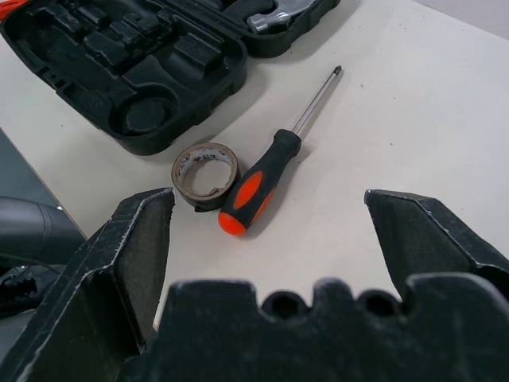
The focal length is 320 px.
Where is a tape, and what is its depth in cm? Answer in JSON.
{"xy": [212, 200], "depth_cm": 22.7}
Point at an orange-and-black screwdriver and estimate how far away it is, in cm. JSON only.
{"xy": [248, 199], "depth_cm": 21.1}
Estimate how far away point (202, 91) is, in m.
0.281
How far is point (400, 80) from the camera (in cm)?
27.9
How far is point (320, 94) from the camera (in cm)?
27.8
